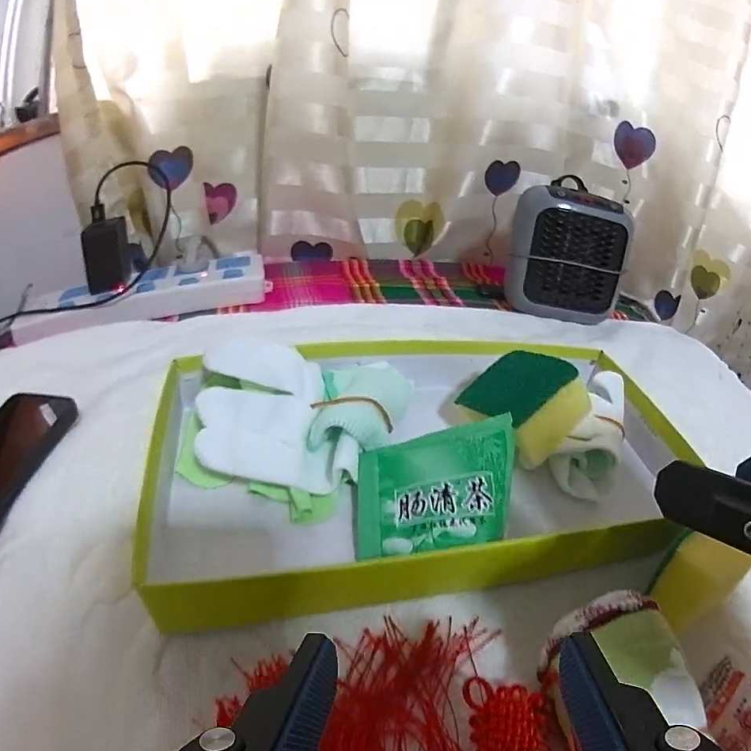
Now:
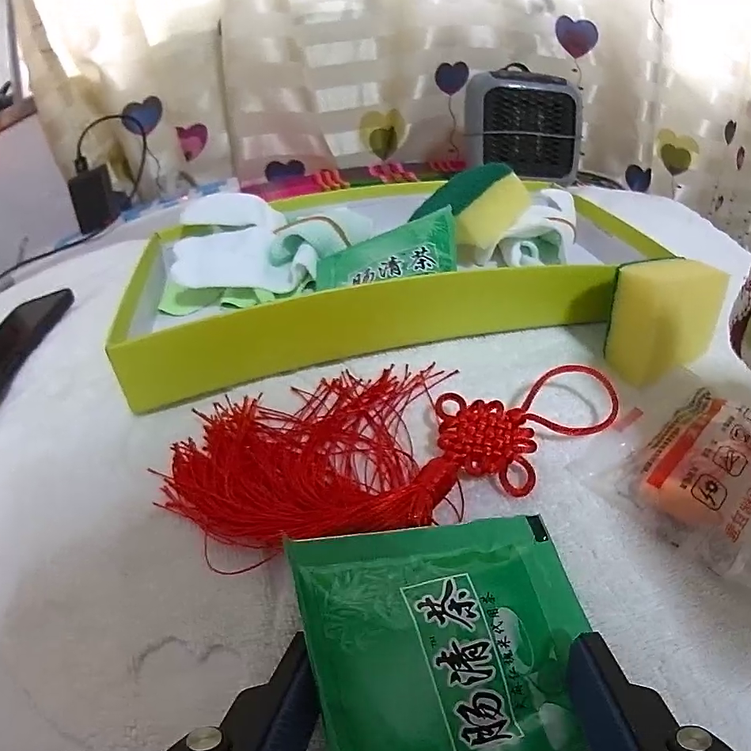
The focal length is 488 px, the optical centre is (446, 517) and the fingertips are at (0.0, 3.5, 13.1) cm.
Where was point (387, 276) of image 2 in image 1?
[439, 516]
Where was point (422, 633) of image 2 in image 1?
out of view
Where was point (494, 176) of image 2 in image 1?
[559, 378]
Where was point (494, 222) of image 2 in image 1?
[550, 433]
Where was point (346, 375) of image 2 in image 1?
[390, 626]
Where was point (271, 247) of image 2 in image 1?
[308, 431]
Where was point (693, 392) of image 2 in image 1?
[717, 662]
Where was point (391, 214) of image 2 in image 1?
[434, 374]
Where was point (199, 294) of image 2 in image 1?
[225, 476]
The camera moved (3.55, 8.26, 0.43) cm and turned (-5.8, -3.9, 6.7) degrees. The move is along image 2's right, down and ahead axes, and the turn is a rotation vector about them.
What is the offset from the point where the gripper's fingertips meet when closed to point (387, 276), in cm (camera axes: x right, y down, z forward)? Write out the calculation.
In image 1: (439, 516)
Lens distortion: too large to triangulate
Estimated depth ≈ 19.4 cm
Right of the camera ≈ -2.6 cm
Down from the camera ≈ -10.5 cm
Offset = (right, down, depth) − fingertips = (-2.6, -10.5, 19.4) − (0.0, 3.5, 13.1) = (-2.6, -14.0, 6.3) cm
Would the fingertips close on that exact spot? no
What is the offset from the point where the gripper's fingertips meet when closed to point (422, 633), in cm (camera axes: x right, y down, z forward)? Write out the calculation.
In image 1: out of view, so can't triangulate
Estimated depth ≈ 10.7 cm
Right of the camera = (x − centre x) × depth / focal length = (422 − 446) × 10.7 / 488 = -0.5 cm
Down from the camera = (y − centre y) × depth / focal length = (633 − 517) × 10.7 / 488 = 2.5 cm
Offset = (right, down, depth) − fingertips = (-0.5, 2.5, 10.7) − (0.0, 3.5, 13.1) = (-0.5, -1.0, -2.4) cm
Would the fingertips close on that exact spot? maybe
